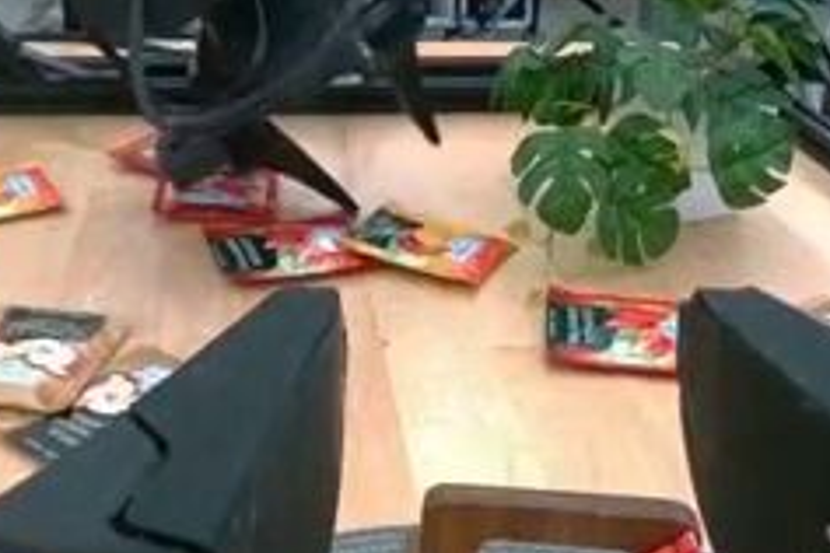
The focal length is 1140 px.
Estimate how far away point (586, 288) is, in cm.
53.8
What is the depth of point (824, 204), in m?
0.647
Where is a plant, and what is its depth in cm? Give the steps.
Location: (656, 106)
Opposite edges: (624, 26), (742, 208)
Size in the image = √((742 - 624)² + (208 - 26)²) = 217 px
Physical size ≈ 11.1 cm
Distance from the camera = focal length × physical size / size in the image = 1140 × 11.1 / 217 = 58.3 cm
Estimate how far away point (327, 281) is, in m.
0.538
